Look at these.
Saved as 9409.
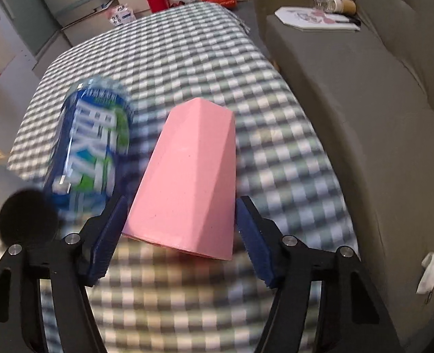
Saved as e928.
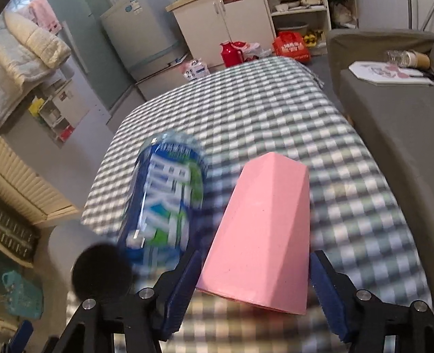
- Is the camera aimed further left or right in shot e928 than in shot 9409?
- Left
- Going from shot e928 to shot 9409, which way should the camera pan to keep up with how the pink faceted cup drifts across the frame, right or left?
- Left
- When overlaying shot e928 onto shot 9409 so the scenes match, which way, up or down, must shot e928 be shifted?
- Up
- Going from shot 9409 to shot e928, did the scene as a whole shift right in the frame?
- Yes
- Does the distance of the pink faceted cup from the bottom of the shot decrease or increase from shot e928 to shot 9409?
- Increase
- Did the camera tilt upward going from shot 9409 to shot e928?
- Yes
